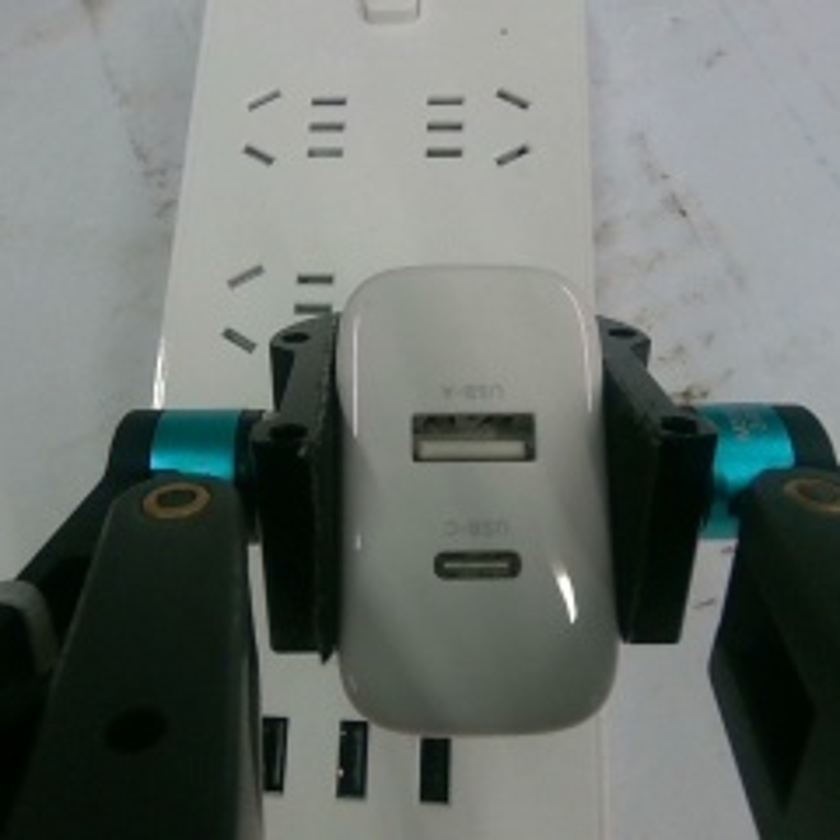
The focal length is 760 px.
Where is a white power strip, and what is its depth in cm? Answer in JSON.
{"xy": [390, 141], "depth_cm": 16.1}
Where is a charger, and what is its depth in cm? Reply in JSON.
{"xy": [477, 568], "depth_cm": 9.4}
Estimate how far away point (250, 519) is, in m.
0.090
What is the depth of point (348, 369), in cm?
10.1
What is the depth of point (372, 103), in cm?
16.4
